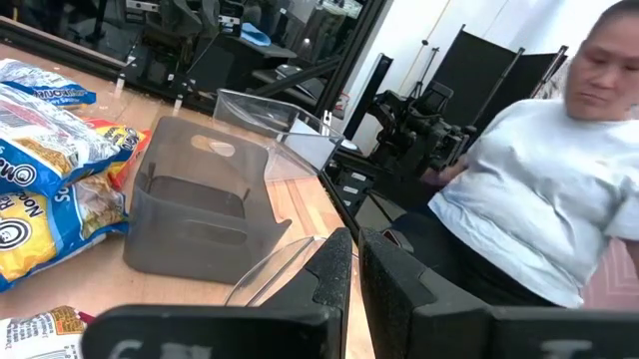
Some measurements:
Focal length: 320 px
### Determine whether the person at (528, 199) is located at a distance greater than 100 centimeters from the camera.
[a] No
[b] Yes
[a]

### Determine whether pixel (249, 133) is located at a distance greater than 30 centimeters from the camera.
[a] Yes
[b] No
[a]

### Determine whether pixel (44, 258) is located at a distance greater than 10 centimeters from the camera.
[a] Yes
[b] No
[a]

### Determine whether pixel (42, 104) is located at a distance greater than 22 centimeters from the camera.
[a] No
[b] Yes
[b]

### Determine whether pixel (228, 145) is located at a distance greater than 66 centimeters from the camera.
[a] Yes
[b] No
[b]

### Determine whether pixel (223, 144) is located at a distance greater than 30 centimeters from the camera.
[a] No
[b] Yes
[b]

